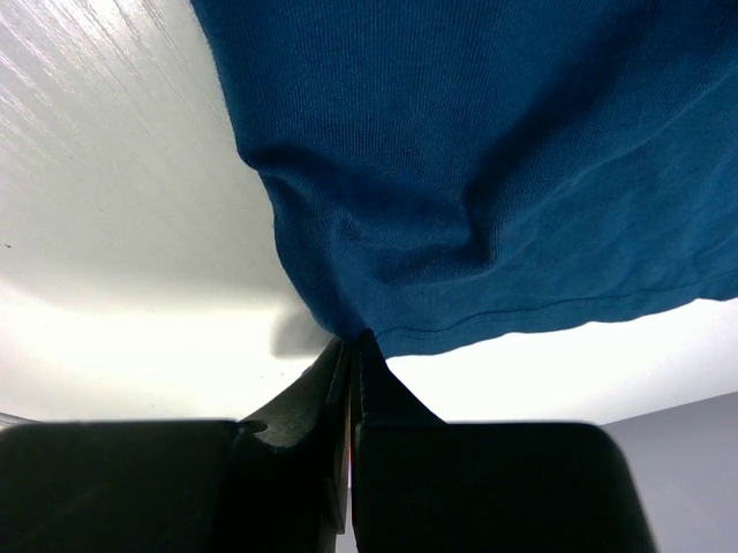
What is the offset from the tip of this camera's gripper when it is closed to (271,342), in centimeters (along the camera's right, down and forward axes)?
(-3.6, 0.7, 3.8)

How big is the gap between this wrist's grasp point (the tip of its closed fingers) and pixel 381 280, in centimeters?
2.1

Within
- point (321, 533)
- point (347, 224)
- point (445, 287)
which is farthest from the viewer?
point (445, 287)

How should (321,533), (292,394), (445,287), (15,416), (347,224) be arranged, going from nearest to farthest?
(321,533), (292,394), (347,224), (445,287), (15,416)

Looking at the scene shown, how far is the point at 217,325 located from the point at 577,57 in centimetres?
14.0

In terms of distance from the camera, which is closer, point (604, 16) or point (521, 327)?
point (604, 16)

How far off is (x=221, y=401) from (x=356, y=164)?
0.167 m

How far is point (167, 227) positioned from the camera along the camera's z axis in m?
0.120

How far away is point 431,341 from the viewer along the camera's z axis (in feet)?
0.663

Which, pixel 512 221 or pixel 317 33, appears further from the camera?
pixel 512 221

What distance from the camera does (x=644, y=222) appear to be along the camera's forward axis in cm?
15.3

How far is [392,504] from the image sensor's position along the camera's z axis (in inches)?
1.19

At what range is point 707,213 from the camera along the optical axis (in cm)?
15.4

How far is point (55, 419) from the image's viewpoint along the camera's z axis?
0.213m

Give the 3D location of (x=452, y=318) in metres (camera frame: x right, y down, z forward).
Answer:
(0.033, 0.016, 0.187)

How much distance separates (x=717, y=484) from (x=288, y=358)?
1.652ft

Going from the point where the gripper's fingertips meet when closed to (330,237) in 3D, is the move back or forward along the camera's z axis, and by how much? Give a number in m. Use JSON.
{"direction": "back", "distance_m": 0.022}

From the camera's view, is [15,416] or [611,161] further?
[15,416]

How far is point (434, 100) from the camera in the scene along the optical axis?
0.105 metres

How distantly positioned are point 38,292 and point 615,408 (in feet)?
1.536

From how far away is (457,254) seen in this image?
0.147 m

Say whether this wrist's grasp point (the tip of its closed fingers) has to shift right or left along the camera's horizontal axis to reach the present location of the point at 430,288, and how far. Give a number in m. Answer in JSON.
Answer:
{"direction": "right", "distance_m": 0.027}

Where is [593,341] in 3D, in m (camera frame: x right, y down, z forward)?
(0.126, 0.035, 0.257)

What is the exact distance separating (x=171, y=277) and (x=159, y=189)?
0.037m

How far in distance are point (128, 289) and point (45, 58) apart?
76 mm

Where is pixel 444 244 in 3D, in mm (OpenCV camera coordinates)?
(23, -11, 144)

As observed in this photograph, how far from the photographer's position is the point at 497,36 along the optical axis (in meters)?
0.095
